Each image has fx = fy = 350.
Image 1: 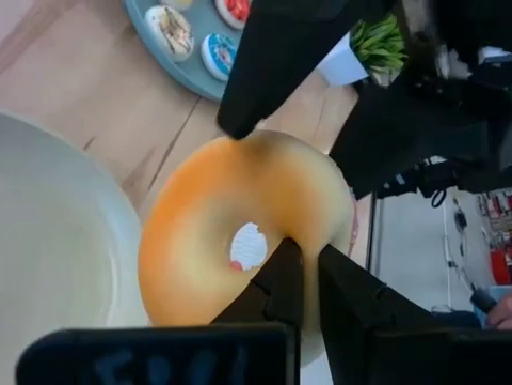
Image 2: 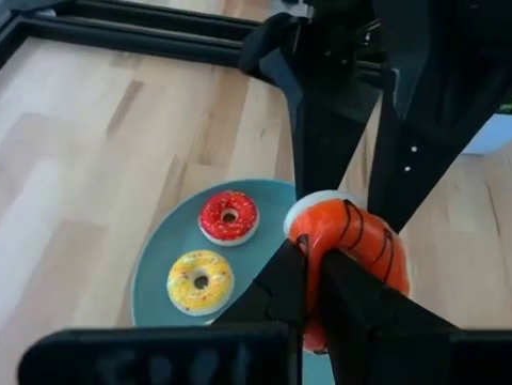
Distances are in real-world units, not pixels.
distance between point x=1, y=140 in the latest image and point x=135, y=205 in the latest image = 154 mm
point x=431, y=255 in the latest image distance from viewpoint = 301 mm
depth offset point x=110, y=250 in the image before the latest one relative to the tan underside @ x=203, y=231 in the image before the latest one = 121 mm
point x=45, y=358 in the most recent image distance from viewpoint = 37 mm
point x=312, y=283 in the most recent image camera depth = 89 mm
